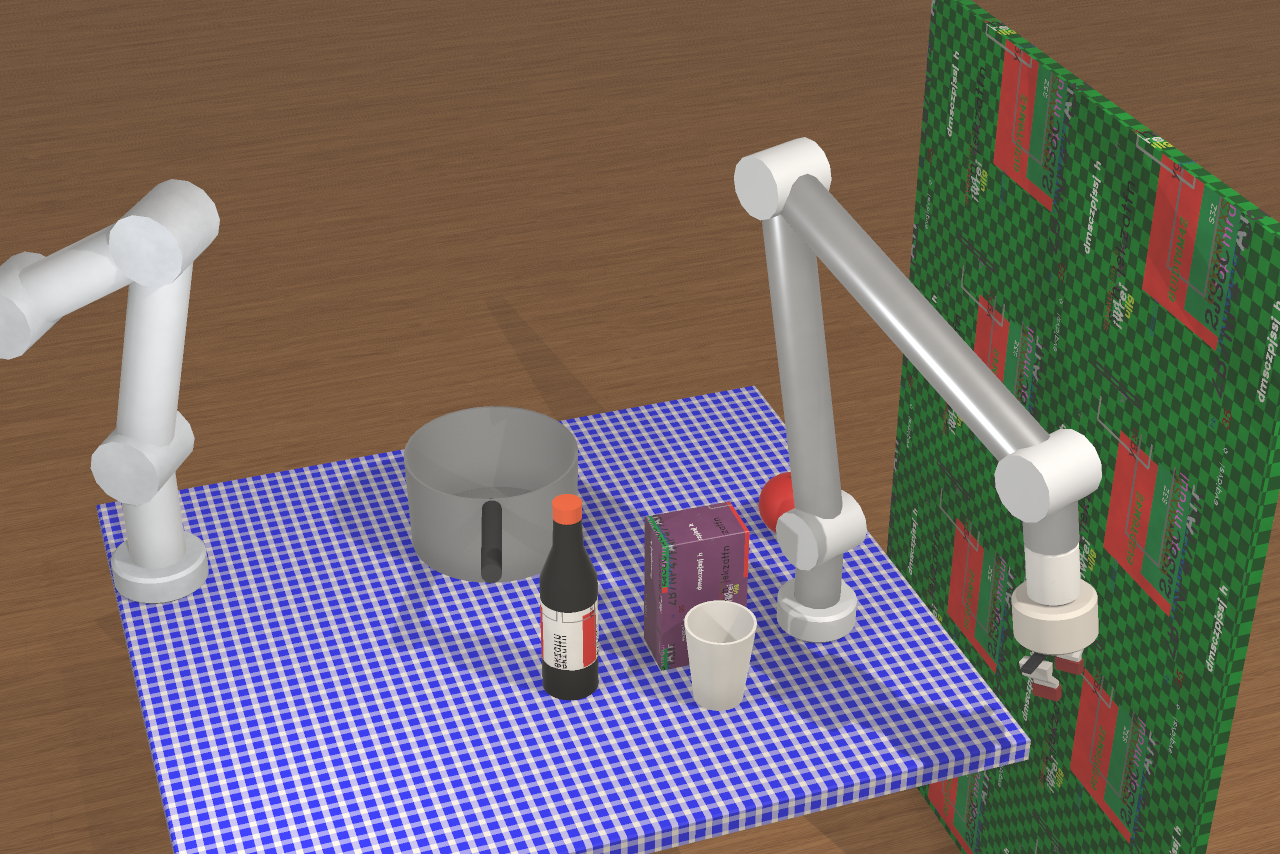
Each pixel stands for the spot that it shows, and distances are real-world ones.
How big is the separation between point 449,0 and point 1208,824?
13.224ft

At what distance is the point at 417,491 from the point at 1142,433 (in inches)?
31.57

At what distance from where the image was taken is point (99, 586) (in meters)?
3.401

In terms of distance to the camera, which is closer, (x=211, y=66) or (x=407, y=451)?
(x=407, y=451)

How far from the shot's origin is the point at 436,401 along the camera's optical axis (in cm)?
390.6

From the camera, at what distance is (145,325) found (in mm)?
2105

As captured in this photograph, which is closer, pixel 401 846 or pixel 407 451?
pixel 401 846

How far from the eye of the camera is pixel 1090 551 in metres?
2.364

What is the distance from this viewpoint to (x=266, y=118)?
504.3cm

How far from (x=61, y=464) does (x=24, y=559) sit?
29.5 cm

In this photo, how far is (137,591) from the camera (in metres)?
2.274

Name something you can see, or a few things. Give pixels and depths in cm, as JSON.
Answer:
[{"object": "bottle", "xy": [569, 608], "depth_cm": 208.1}, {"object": "pot", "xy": [487, 470], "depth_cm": 246.7}]

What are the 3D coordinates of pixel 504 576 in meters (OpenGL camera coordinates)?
(-0.154, -0.170, -2.318)

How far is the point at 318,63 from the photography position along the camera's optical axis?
534.7 cm

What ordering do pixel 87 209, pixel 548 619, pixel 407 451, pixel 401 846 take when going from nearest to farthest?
pixel 401 846
pixel 548 619
pixel 407 451
pixel 87 209

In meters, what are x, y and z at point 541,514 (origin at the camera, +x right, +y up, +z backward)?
(-0.111, -0.098, -2.293)

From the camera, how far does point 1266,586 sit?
3.409m

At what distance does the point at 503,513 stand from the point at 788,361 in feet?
1.259
